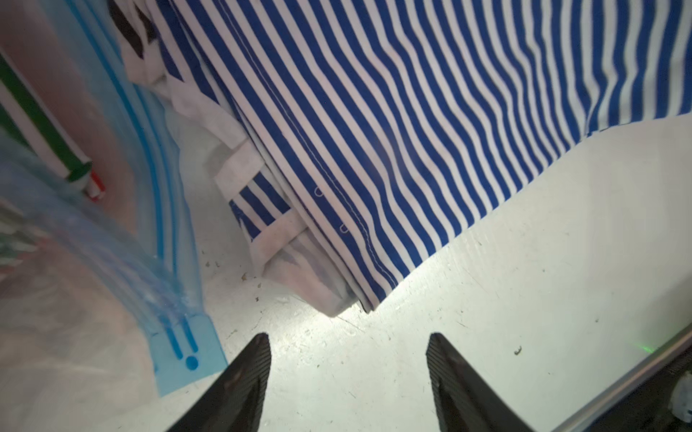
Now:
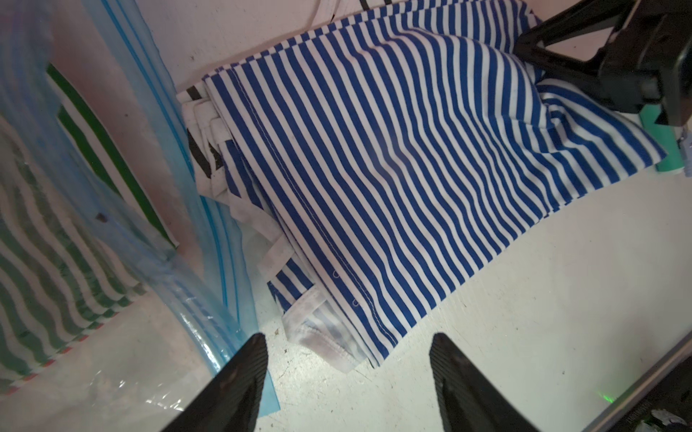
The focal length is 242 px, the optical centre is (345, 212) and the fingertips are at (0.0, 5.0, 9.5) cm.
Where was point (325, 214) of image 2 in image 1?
[305, 112]
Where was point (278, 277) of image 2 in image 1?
[242, 194]
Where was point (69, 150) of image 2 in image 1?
out of view
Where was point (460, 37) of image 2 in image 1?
out of view
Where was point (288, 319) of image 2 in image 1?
[257, 249]
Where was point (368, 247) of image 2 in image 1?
[364, 160]
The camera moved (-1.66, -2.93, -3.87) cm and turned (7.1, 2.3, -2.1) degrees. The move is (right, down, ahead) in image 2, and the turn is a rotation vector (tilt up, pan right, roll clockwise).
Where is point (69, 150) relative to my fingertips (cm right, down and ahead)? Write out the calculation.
In image 1: out of view, so can't triangulate
Depth by eye ≈ 10.4 cm
Right of the camera ≈ -11.9 cm
Down from the camera ≈ -2.5 cm
From the fingertips = (right, down, depth) - fingertips = (-11.9, -2.5, 10.4) - (0.0, 5.0, 9.5) = (-11.9, -7.5, 0.9) cm
If I closed now, would that point be between the fingertips? no
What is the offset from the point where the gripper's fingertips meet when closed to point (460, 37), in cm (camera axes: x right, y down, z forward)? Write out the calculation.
In image 1: out of view, so can't triangulate
Depth by eye ≈ 17.3 cm
Right of the camera ≈ 8.2 cm
Down from the camera ≈ -11.7 cm
From the fingertips = (right, down, depth) - fingertips = (8.2, -11.7, 17.3) - (0.0, 5.0, 9.5) = (8.2, -16.7, 7.8) cm
If I closed now, would that point be between the fingertips? no
